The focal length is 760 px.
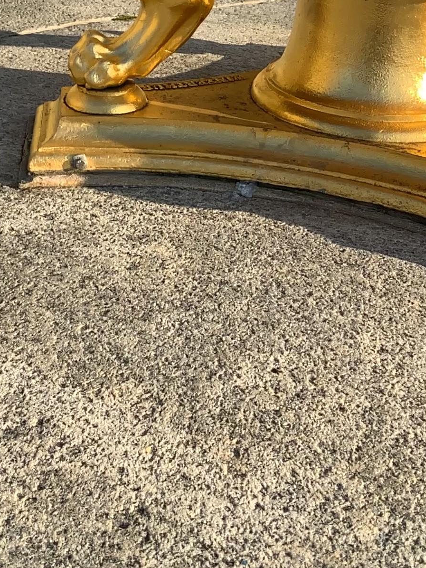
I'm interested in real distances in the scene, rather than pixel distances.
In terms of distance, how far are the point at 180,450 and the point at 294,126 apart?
49 cm

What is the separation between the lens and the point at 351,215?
0.88m

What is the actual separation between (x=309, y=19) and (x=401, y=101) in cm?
16

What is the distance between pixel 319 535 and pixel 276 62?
2.21ft

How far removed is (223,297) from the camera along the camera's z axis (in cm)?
74

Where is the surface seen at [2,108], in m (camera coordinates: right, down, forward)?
(-0.32, -0.27, 1.13)

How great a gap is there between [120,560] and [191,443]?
0.11 m

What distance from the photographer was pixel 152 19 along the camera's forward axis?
93cm

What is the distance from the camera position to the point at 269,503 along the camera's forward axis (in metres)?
0.54

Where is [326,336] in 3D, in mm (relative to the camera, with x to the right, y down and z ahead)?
(103, 47, 697)

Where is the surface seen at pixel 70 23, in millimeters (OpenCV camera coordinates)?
(-295, -540, 1530)

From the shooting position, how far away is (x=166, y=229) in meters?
0.84

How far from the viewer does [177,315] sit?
28.2 inches

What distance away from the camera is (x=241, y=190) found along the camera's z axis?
3.01 ft

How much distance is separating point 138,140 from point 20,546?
55 centimetres

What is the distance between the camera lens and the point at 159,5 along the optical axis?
0.91m

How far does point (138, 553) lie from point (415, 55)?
662 millimetres

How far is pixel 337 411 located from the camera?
0.62 m
